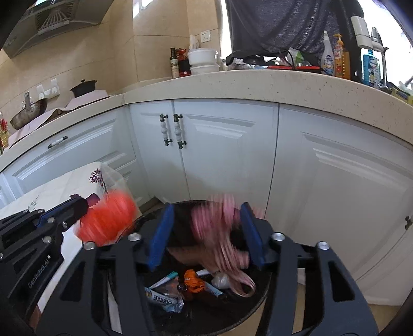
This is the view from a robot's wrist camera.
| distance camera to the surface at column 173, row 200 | 83 cm |
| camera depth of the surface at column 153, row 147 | 70 cm |
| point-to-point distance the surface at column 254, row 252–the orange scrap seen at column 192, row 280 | 28 cm |
